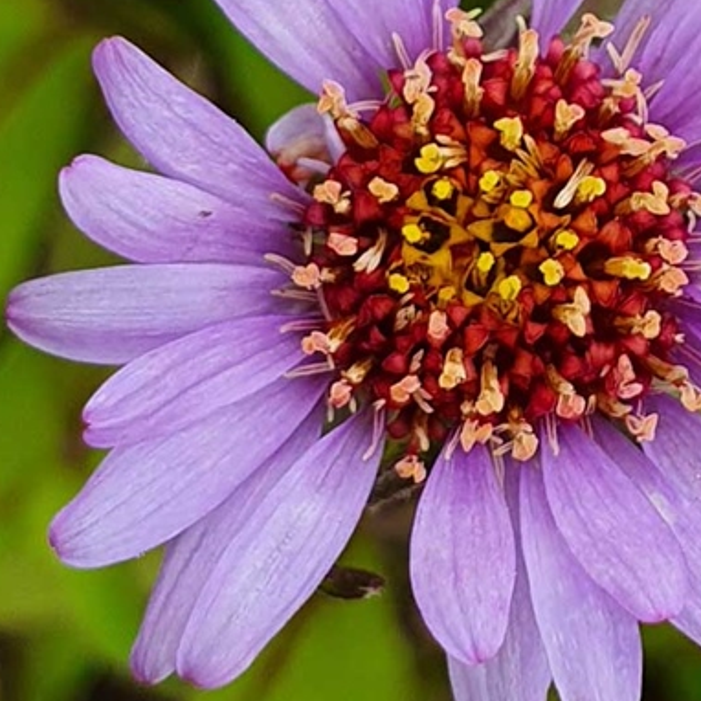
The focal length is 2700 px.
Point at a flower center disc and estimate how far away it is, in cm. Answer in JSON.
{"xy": [501, 246], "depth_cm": 9.6}
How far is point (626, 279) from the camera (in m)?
0.095
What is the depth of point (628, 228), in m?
0.095
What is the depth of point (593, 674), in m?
0.084
